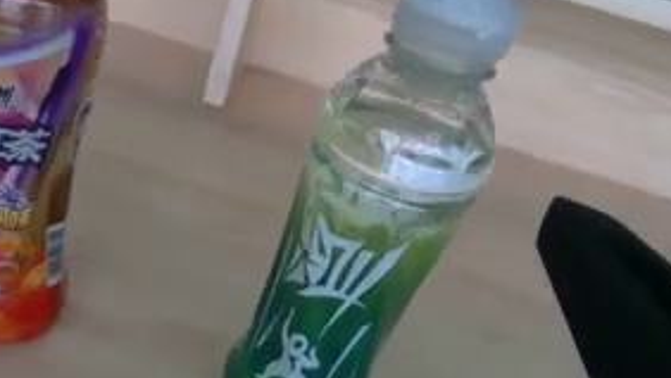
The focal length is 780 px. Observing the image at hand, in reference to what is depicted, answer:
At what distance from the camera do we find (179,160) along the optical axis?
1.831 feet

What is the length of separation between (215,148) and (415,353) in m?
0.22

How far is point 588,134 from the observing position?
0.71 m

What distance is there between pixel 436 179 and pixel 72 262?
0.815 ft

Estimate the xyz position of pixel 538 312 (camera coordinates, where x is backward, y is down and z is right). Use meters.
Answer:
(-0.529, 0.081, 0.126)

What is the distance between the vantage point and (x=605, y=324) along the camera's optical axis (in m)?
0.11

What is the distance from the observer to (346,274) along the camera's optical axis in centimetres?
28.7

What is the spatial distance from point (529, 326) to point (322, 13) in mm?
322

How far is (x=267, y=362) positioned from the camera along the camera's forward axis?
1.046 ft

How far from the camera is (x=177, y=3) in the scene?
718 millimetres

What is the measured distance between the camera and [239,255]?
0.48m

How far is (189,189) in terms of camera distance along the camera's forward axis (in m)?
0.53

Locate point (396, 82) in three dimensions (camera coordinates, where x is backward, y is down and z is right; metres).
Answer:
(-0.274, -0.035, 0.018)

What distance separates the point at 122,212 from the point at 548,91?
37.9cm

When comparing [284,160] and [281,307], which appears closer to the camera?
[281,307]

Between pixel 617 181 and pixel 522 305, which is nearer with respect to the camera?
pixel 522 305

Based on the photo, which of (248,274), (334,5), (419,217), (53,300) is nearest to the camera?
(419,217)

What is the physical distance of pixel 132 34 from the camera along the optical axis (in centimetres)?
71.6

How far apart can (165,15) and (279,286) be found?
1.579 ft

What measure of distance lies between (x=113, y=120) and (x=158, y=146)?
4.5 centimetres

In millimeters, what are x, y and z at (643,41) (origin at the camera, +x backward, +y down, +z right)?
(-665, -109, 228)

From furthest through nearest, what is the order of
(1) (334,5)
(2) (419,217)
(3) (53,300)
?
1. (1) (334,5)
2. (3) (53,300)
3. (2) (419,217)
